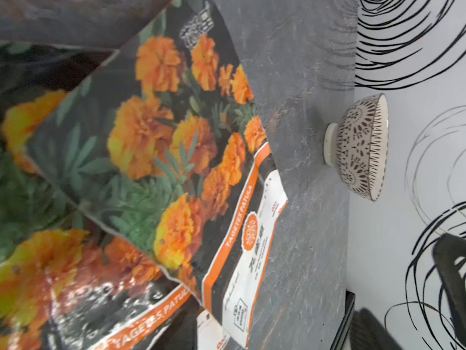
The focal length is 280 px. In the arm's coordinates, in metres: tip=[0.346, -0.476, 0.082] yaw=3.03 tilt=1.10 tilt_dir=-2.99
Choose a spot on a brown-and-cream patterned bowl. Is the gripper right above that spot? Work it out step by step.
Brown-and-cream patterned bowl: pixel (356, 142)
Where the gripper would land: (162, 268)
Error right in the picture ≈ 0.214 m
Error up in the picture ≈ 0.016 m
Picture right, in the arm's axes = (cos(yaw), sin(yaw)) = (cos(3.03), sin(3.03)) = (-0.994, 0.111)
Picture up, in the arm's axes = (-sin(yaw), cos(yaw)) = (-0.111, -0.994)
Move = error right * picture right + error up * picture up = 0.214 * (-0.994, 0.111) + 0.016 * (-0.111, -0.994) = (-0.214, 0.008) m
New position = tip + move = (0.346, -0.476) + (-0.214, 0.008) = (0.132, -0.468) m
Distance to move = sqrt((-0.214)^2 + 0.008^2) = 0.214 m
Lined up (within 0.02 m)? 0.214 >= 0.02, so no
